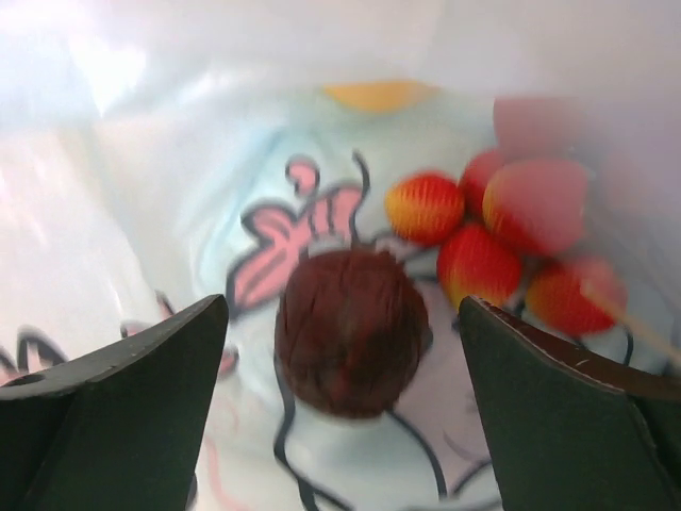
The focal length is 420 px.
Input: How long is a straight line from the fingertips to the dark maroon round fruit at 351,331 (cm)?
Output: 1.1cm away.
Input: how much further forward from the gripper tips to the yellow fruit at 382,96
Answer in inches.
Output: 5.7in in the pointing direction.
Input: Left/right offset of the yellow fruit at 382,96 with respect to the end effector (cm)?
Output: Approximately 2.3cm to the right.
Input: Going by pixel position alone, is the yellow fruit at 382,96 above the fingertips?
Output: Yes.
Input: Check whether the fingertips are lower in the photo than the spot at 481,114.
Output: Yes.
